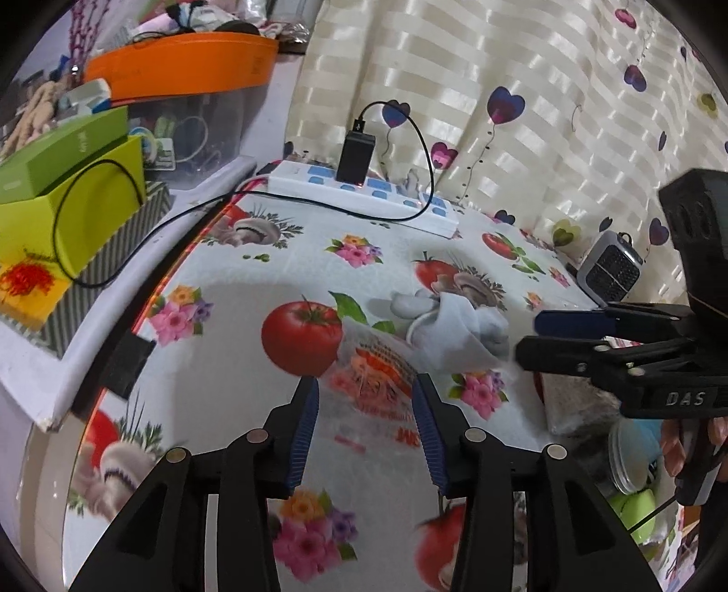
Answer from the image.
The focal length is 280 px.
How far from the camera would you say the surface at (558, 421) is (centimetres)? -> 17.2 centimeters
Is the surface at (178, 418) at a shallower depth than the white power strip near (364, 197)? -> yep
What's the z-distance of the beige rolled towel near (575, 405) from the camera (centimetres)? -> 16.2 centimeters
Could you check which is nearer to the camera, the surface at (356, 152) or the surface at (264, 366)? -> the surface at (264, 366)
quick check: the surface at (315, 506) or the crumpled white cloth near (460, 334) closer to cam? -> the surface at (315, 506)
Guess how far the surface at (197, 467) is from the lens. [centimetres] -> 6.4 centimeters
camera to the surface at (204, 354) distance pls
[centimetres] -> 16.7 centimeters
